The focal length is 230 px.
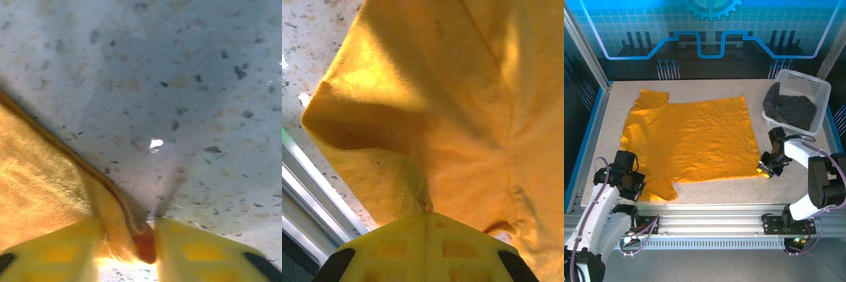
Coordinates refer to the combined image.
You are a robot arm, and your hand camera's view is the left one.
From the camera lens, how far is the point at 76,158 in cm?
7.6

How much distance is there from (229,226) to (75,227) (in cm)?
5.6

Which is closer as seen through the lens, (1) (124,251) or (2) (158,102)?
(2) (158,102)

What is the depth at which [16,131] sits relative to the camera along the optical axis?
0.231ft

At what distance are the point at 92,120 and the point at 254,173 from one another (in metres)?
0.05

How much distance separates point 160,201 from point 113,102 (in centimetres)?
4.1

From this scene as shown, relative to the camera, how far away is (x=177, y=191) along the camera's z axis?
0.08m

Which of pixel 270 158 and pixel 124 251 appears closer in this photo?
pixel 270 158

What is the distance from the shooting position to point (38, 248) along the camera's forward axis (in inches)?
2.56

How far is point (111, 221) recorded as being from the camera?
8.4 centimetres

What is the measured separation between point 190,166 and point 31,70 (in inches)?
2.12

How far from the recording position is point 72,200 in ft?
0.28

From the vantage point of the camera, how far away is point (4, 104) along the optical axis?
65mm

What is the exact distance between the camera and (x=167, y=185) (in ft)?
0.26

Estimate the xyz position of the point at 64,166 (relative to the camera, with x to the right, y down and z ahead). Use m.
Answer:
(-0.026, 0.009, 0.076)

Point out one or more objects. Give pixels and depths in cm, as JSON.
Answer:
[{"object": "folded hem", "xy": [129, 225], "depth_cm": 8.5}]

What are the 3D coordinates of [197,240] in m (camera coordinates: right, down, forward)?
(0.017, 0.031, 0.072)
